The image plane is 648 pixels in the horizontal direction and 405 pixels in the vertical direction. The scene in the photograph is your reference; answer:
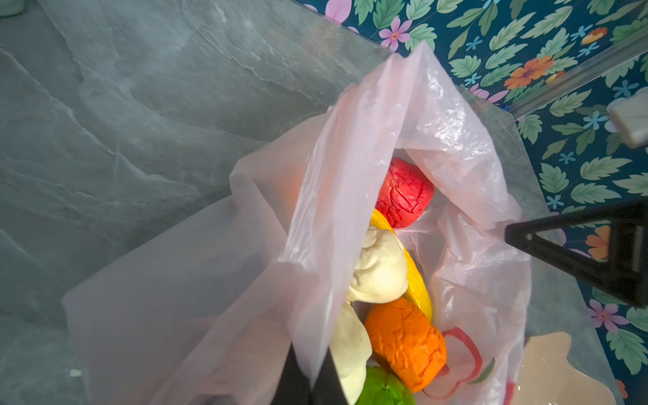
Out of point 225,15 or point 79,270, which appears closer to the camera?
point 79,270

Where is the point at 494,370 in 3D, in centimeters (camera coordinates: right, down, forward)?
(15.2, 12.8, 18.7)

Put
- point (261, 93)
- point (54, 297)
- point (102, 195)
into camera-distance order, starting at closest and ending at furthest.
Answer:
point (54, 297) < point (102, 195) < point (261, 93)

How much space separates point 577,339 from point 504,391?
1.383 feet

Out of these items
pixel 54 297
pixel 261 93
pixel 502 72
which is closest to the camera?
pixel 54 297

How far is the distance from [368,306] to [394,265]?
1.94 inches

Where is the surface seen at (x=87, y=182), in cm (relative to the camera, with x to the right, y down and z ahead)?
(-16.0, -1.5, 16.1)

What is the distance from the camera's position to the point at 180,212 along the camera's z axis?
0.182 metres

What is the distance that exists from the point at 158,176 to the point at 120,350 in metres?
0.115

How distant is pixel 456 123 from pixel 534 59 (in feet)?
1.884

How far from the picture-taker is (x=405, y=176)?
8.56 inches

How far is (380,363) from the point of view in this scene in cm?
18.1

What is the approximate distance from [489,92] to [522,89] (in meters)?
0.082

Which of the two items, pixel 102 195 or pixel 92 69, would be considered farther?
pixel 92 69

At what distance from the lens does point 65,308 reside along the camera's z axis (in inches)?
5.46

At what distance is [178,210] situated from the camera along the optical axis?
18.2cm

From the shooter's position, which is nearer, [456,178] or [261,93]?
[456,178]

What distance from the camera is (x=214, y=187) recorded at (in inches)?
7.87

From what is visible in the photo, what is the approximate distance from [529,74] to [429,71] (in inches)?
24.86

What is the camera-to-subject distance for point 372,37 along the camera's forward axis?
42.0 centimetres

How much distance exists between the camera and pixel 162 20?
0.224m

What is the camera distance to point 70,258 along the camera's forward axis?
5.75 inches

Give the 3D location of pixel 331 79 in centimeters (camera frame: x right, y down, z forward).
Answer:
(2.7, -16.4, 31.4)
